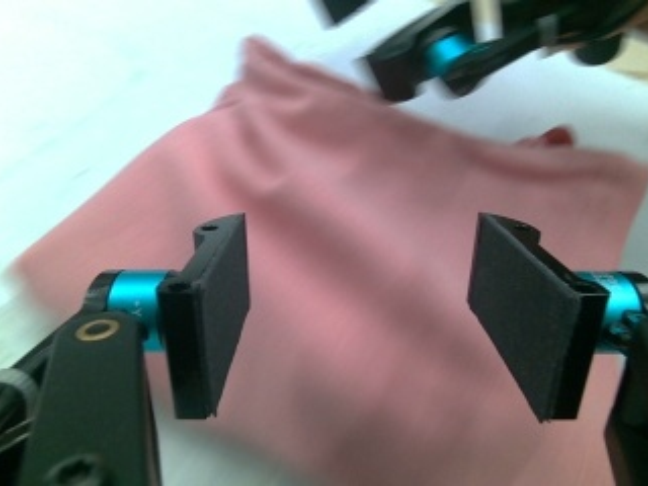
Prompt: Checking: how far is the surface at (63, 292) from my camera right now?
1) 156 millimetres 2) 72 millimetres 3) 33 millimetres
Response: 1

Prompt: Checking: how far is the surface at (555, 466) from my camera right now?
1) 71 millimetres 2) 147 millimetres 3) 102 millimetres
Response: 2

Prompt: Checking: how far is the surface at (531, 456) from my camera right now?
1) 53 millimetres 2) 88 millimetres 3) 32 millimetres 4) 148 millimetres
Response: 4

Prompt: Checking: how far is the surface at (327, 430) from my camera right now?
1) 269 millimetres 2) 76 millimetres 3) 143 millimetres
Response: 3

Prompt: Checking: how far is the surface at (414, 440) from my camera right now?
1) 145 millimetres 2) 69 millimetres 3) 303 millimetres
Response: 1

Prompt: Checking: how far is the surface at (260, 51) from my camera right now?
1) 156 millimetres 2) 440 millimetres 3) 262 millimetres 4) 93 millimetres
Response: 3

